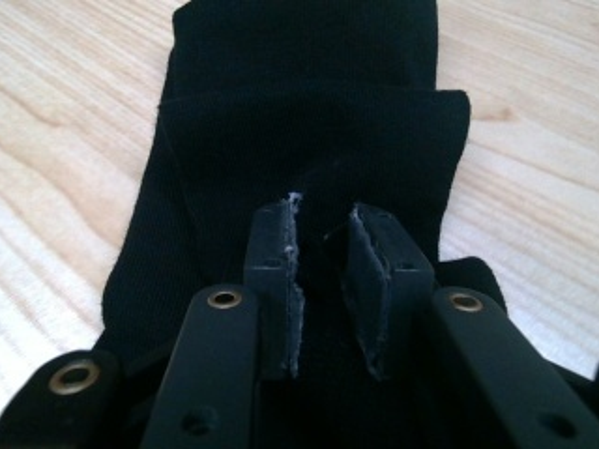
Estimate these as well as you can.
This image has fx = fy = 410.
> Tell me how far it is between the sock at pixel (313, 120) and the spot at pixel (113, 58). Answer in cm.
Looks like 8.8 centimetres.
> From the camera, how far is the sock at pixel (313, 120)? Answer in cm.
The sock at pixel (313, 120) sits about 10.5 centimetres away.
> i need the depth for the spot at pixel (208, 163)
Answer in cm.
10.4 centimetres.
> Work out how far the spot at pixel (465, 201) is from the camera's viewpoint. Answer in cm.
It's roughly 12.5 centimetres from the lens.
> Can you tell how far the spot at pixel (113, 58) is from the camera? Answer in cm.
Its depth is about 14.5 centimetres.
